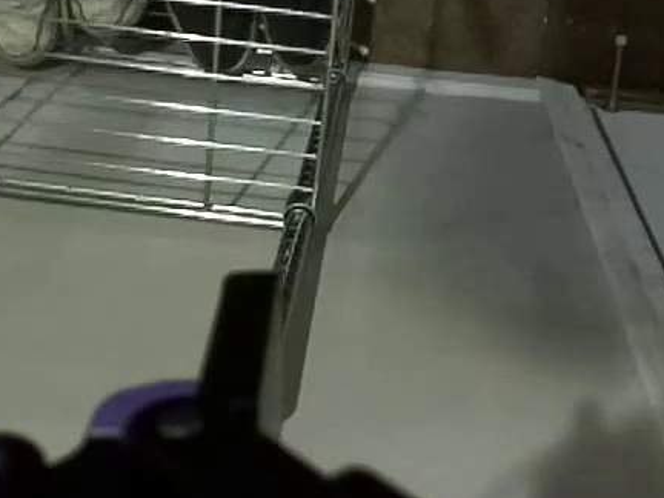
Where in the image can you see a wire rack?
[129,119]

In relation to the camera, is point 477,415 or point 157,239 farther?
point 157,239

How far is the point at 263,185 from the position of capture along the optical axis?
1121 millimetres

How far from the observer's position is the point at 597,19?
149.2cm

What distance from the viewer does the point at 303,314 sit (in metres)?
0.89

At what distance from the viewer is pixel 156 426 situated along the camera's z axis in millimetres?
116

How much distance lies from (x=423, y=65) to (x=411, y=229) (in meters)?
0.53

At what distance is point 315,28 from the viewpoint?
1322 mm

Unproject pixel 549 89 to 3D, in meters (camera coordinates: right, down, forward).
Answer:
(0.294, -0.215, 1.503)

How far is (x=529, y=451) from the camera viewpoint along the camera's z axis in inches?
29.18

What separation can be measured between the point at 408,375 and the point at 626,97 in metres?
0.83

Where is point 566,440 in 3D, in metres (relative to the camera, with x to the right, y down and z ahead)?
(0.158, 0.128, 0.755)

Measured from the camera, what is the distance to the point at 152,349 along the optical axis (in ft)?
2.70

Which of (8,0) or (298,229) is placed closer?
(298,229)

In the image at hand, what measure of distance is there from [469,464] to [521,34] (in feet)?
2.98

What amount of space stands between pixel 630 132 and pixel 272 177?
20.13 inches

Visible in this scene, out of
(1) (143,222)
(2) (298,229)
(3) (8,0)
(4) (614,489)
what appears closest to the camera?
(4) (614,489)

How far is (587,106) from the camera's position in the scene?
4.783 feet
